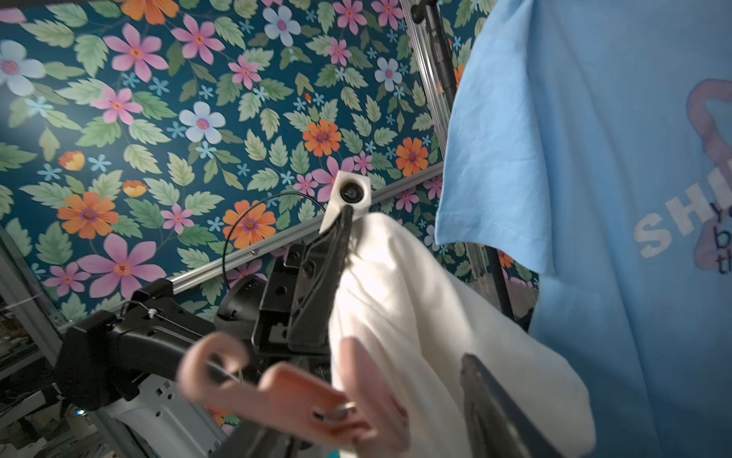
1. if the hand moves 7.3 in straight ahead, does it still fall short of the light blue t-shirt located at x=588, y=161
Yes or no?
no
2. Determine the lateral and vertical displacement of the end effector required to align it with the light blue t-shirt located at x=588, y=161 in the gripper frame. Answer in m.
right: 0.162 m, up: 0.039 m
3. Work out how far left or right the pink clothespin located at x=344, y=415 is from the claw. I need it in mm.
left: 11 mm
